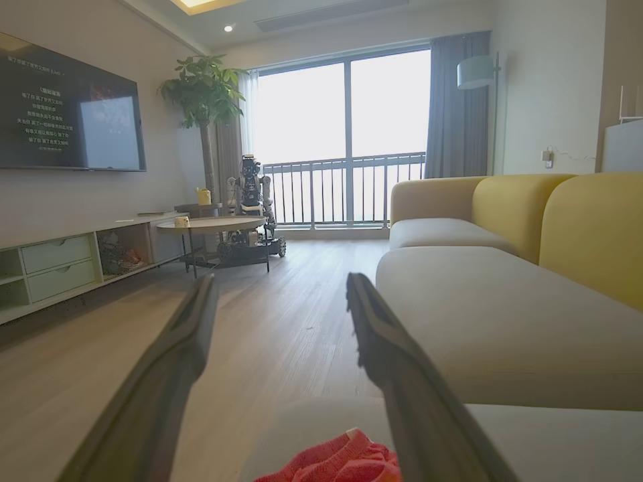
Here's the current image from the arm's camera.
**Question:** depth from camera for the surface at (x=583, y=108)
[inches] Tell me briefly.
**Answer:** The surface at (x=583, y=108) is at a depth of 73.8 inches.

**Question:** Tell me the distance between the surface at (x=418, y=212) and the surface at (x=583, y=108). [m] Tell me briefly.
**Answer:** From the surface at (x=418, y=212) to the surface at (x=583, y=108) it is 1.341 metres.

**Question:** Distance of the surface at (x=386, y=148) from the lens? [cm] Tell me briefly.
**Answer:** In this image, the depth of the surface at (x=386, y=148) is roughly 406.5 centimetres.

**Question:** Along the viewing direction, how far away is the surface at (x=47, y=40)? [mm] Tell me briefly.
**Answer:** The surface at (x=47, y=40) has a depth from the camera of 1886 millimetres.

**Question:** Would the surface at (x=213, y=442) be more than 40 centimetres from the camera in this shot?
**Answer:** yes

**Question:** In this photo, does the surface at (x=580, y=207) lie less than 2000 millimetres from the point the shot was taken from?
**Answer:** yes

